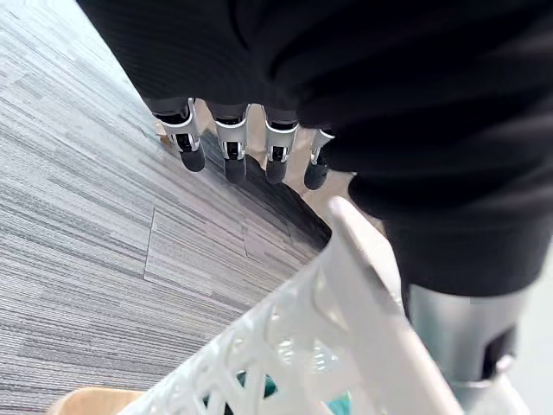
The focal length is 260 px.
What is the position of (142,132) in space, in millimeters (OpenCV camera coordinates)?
(-609, -362, 1130)

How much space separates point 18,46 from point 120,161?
51.4cm

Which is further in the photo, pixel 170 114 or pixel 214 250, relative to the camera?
pixel 214 250

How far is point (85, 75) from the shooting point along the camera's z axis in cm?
106.9

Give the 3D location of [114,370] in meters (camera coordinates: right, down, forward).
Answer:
(-0.333, 0.304, 0.516)

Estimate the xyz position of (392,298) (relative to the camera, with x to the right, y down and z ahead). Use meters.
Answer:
(0.029, 0.022, 0.070)

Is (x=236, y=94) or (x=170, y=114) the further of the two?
(x=170, y=114)

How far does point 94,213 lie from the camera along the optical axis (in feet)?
2.30

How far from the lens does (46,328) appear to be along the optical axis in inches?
18.64

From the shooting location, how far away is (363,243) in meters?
0.07

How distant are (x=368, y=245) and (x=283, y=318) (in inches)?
1.51

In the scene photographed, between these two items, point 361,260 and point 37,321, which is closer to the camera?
point 361,260

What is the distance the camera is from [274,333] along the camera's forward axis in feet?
0.30

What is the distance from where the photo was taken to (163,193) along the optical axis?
98.3 centimetres

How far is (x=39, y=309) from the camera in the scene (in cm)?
48.3

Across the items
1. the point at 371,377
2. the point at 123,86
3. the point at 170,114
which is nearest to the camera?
the point at 371,377

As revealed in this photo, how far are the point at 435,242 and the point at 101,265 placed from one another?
748 mm

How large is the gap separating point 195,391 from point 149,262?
0.73 meters

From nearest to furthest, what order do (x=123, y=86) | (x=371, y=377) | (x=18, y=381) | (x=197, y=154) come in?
(x=371, y=377), (x=197, y=154), (x=18, y=381), (x=123, y=86)

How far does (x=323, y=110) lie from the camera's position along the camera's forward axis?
0.186 feet

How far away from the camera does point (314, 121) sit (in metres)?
0.06

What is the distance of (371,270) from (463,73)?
4.8cm
